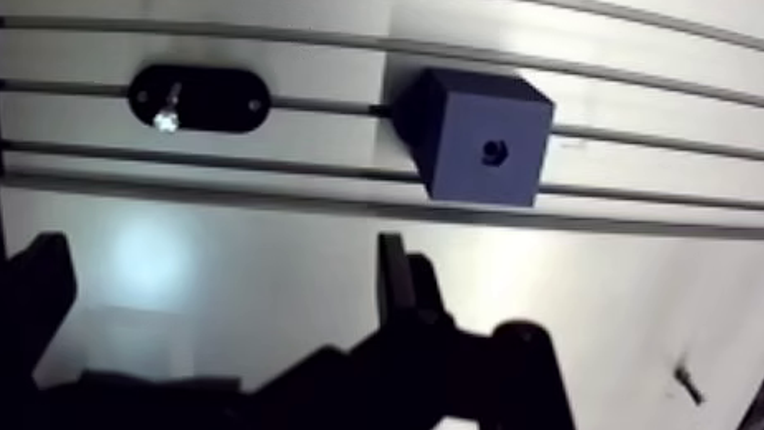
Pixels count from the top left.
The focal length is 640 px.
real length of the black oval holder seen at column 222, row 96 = 104 mm
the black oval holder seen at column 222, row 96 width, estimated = 45 mm
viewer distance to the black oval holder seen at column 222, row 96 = 444 mm
